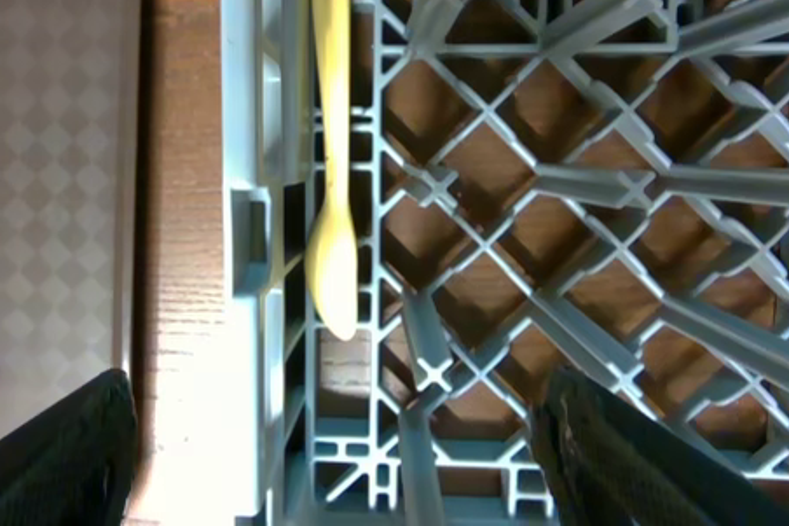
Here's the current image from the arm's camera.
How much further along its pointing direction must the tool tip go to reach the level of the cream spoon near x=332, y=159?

5.4 inches

